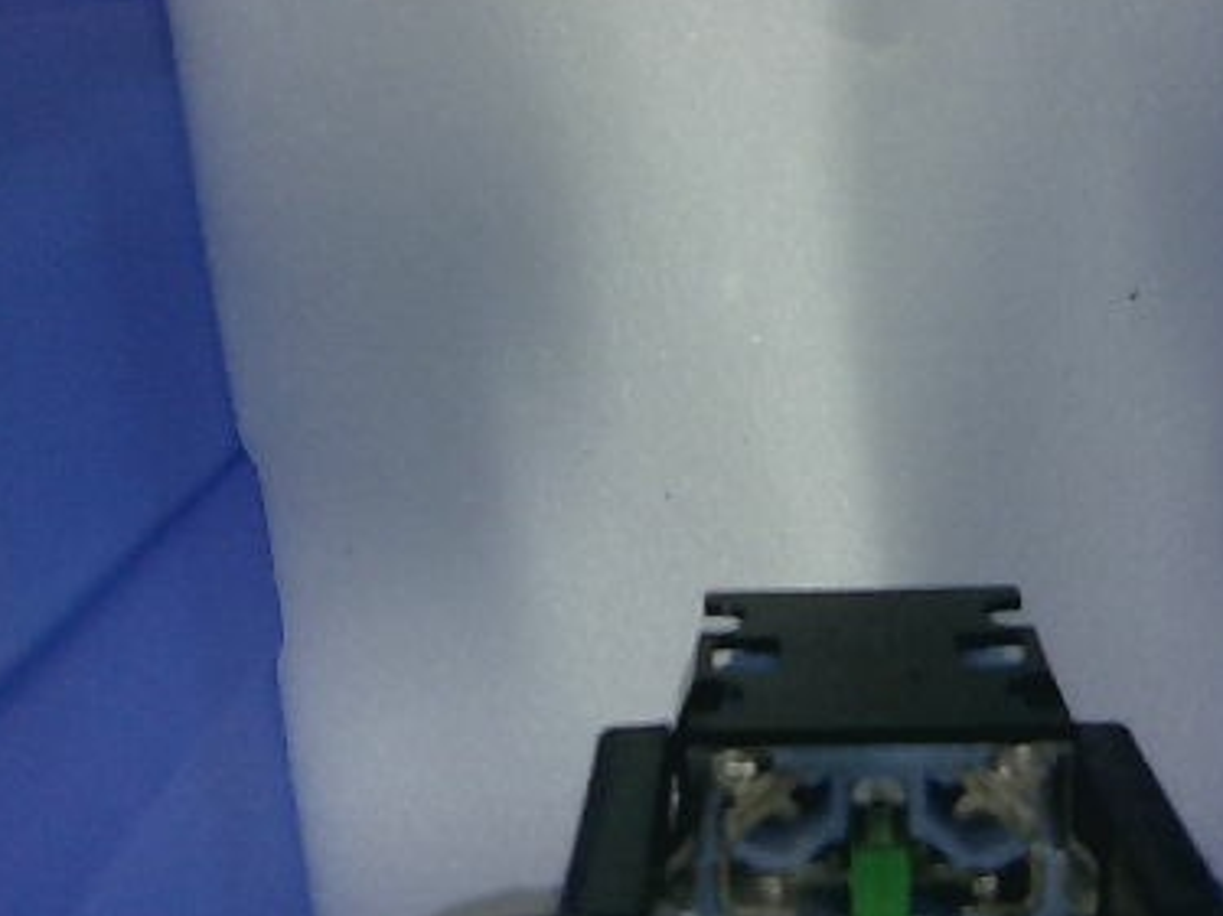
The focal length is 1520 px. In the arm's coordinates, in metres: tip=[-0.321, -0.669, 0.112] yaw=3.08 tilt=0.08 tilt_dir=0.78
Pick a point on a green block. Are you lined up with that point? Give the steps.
Green block: at (872, 871)
Where the gripper would land: (861, 813)
Error right in the picture ≈ 0.001 m
Error up in the picture ≈ 0.008 m (as if seen from straight overhead; perspective puts the point's pixel below the landing spot)
Picture right, in the arm's axes = (cos(yaw), sin(yaw)) = (cos(3.08), sin(3.08)) = (-0.998, 0.062)
Picture up, in the arm's axes = (-sin(yaw), cos(yaw)) = (-0.062, -0.998)
Move = error right × picture right + error up × picture up = 0.001 × (-0.998, 0.062) + 0.008 × (-0.062, -0.998) = (-0.001, -0.008) m
New position = tip + move = (-0.321, -0.669) + (-0.001, -0.008) = (-0.322, -0.677) m
Length of the move = √((-0.001)² + (-0.008)²) = 0.008 m
Lined up (within 0.02 m)? 0.008 < 0.02, so yes
